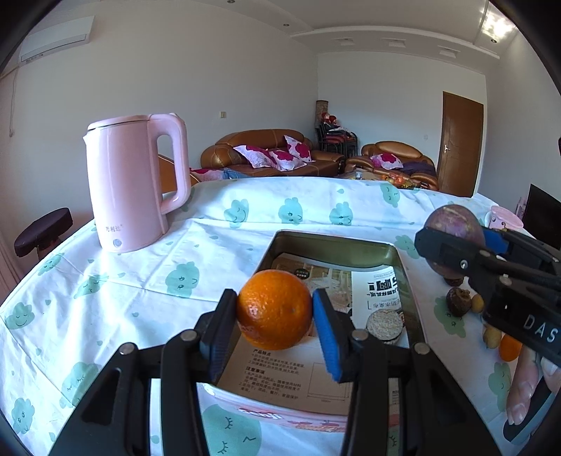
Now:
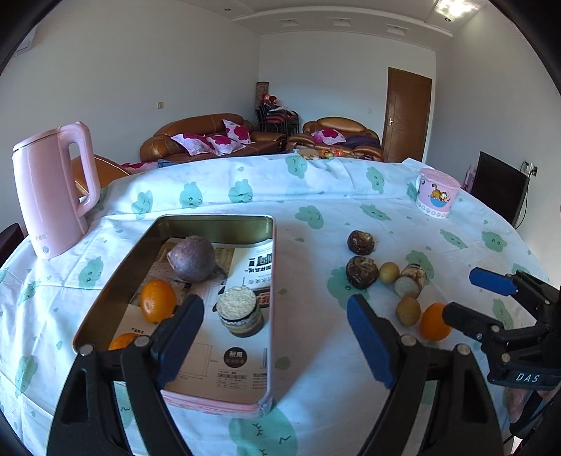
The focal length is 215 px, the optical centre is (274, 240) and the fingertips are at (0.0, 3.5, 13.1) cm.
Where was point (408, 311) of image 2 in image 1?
[494, 337]
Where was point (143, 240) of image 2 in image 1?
[267, 252]
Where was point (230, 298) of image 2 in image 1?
[379, 319]
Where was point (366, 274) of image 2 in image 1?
[465, 303]
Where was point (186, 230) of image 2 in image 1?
[302, 248]
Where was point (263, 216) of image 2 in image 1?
[383, 243]
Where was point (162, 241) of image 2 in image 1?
[275, 255]
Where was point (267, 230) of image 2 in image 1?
[387, 257]
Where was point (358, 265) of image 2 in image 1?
[459, 295]
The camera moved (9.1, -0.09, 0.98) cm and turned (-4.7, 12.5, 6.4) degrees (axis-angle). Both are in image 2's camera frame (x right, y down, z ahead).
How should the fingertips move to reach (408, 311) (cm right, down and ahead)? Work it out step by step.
Match in image 1: (494, 337)
Lens distortion: too large to triangulate
Depth ≈ 16.3 cm
Right of the camera ≈ 12.4 cm
Down from the camera ≈ 6.6 cm
From the fingertips = (right, down, depth) − fingertips = (12.4, 6.6, 16.3) − (0.0, 3.5, 13.1) = (12.4, 3.1, 3.2) cm
Between the fingers? no
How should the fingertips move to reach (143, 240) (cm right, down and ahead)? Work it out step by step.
Match in image 1: (267, 252)
Lens distortion: too large to triangulate
Depth ≈ 20.6 cm
Right of the camera ≈ -14.5 cm
Down from the camera ≈ 0.0 cm
From the fingertips = (right, down, depth) − fingertips = (-14.5, 0.0, 20.6) − (0.0, 3.5, 13.1) = (-14.5, -3.5, 7.5) cm
Between the fingers? no
